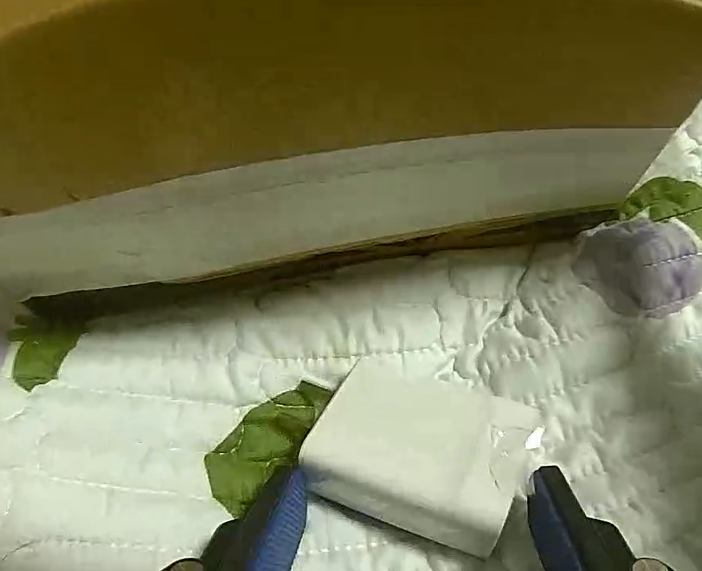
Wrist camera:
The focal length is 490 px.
How much farther off is the small white box at (414, 463) than the open cardboard box at (306, 67)?

0.02 meters

distance camera pixel (75, 503)

0.10 meters

What's the depth of pixel (308, 545) in this frame?

0.11 meters

Camera-to-pixel (69, 438) range?

0.11 meters

closer one? pixel (467, 35) / pixel (691, 328)

Pixel (467, 35)

Is pixel (687, 527) farther from the camera than pixel (32, 265)?

No

Checking: how far is the small white box at (414, 463) from the open cardboard box at (306, 67)?

0.09 meters

What's the 3D distance pixel (687, 527) to pixel (691, 328)?

0.06 meters

